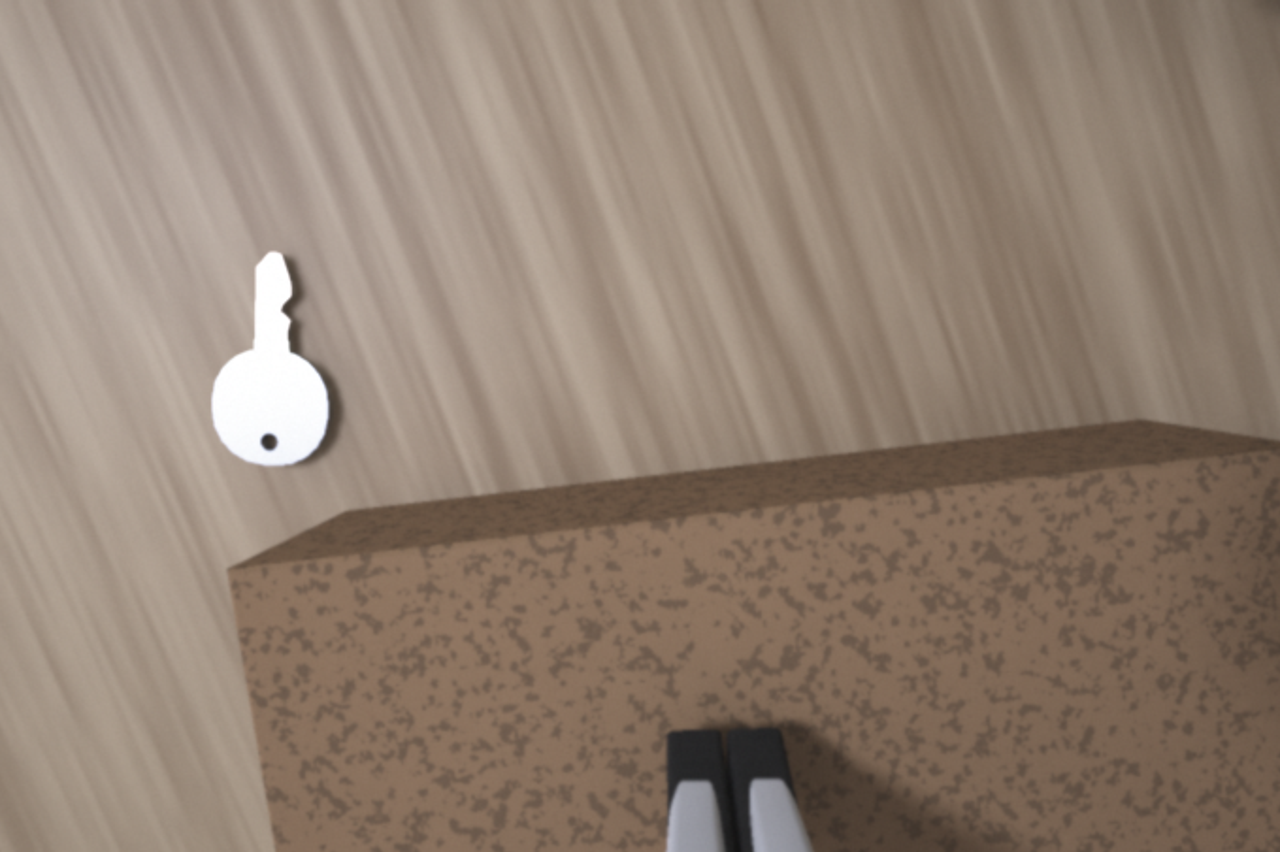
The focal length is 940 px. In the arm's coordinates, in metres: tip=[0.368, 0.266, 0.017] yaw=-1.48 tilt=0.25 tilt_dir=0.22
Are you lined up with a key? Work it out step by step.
Key: at (274, 383)
Spot straight below the gripper: (722, 757)
Error right in the image ≈ -0.091 m
Error up in the image ≈ 0.059 m
Image right, in the arm's axes = (cos(yaw), sin(yaw)) = (cos(-1.48), sin(-1.48)) = (0.091, -0.996)
Image up, in the arm's axes = (-sin(yaw), cos(yaw)) = (0.996, 0.091)
Move = error right × image right + error up × image up = -0.091 × (0.091, -0.996) + 0.059 × (0.996, 0.091) = (0.050, 0.096) m
Target = tip + move = (0.368, 0.266) + (0.050, 0.096) = (0.418, 0.362) m
Distance to move = √(0.050² + 0.096²) = 0.108 m
Lined up (within 0.02 m)? 0.108 ≥ 0.02, so no
